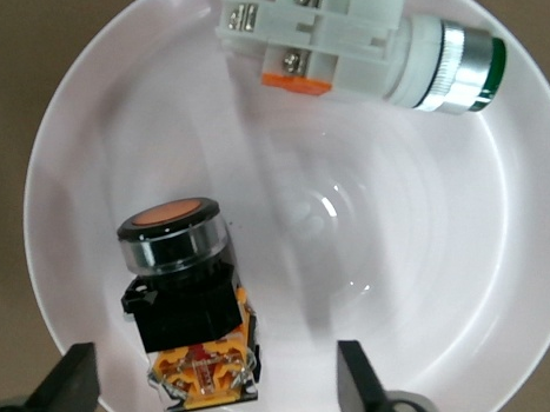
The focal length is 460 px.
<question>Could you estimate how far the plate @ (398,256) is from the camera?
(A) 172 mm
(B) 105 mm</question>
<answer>A</answer>
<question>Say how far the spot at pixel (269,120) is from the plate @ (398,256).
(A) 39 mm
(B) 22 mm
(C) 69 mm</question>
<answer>C</answer>
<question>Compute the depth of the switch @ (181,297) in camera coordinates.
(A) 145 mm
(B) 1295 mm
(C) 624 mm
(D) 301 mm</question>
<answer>A</answer>
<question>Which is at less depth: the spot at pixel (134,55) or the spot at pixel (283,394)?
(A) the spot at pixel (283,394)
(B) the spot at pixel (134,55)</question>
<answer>B</answer>
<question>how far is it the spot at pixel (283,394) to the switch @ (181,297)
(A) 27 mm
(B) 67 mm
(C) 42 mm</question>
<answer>B</answer>
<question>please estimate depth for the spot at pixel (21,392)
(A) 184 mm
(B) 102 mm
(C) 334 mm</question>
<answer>A</answer>
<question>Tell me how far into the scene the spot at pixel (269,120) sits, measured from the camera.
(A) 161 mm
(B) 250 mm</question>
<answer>A</answer>
